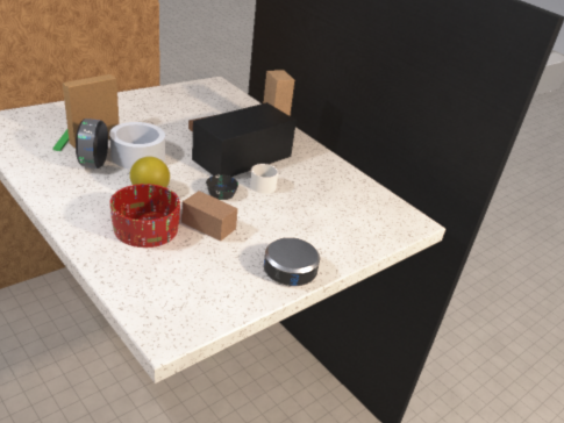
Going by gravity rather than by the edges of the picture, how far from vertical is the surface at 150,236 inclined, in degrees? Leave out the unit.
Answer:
4
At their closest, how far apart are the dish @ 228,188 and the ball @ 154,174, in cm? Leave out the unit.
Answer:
6
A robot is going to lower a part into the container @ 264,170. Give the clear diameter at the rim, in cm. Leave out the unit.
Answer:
5
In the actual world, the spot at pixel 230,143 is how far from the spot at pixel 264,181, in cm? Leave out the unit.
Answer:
9
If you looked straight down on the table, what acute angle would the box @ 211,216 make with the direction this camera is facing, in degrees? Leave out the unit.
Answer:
63
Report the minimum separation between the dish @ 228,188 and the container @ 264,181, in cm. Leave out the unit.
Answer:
3
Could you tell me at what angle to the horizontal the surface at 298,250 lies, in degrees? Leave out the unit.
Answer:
0
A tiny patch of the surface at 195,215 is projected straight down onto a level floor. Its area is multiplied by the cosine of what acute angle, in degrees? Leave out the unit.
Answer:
89
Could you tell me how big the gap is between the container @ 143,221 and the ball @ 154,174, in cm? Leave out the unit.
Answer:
2
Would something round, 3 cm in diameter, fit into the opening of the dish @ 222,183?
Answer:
Yes
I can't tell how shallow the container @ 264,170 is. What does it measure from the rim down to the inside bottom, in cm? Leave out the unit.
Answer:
3
